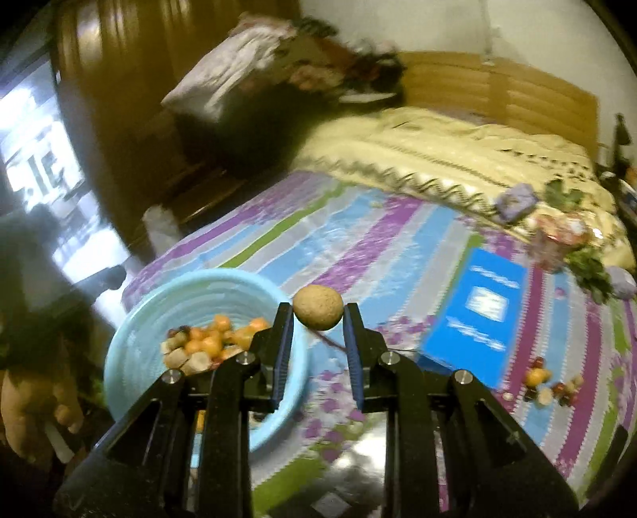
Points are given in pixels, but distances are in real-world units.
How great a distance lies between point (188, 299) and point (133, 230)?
1.20m

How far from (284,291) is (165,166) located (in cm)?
122.1

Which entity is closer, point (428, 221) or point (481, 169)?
point (428, 221)

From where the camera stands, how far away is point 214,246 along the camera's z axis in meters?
0.67

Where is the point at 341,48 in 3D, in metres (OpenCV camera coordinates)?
(0.179, -1.352, 1.183)

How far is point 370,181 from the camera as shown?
0.80 m

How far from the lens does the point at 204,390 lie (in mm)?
68

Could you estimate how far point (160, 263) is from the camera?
2.100ft

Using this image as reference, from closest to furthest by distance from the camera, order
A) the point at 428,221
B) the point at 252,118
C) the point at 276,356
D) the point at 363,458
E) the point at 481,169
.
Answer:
the point at 276,356 → the point at 363,458 → the point at 428,221 → the point at 481,169 → the point at 252,118

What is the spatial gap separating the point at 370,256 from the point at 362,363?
1.604ft

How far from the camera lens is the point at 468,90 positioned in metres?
1.06

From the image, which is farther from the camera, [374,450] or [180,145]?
[180,145]

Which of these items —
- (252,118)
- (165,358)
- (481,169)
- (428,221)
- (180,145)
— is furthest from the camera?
(180,145)

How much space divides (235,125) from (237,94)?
16.6 centimetres

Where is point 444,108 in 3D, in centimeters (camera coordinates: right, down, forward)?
(86.3, -96.5, 124.9)

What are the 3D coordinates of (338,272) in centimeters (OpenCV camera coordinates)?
(5.2, 4.1, 52.9)

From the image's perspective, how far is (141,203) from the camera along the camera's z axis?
3.862ft

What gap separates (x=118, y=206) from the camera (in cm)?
110.3

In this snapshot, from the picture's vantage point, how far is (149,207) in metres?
1.21

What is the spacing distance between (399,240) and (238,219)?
51.1 centimetres

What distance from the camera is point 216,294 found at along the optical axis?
1.459 ft

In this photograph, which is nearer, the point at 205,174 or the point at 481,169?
the point at 481,169

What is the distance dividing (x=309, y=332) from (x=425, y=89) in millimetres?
1697
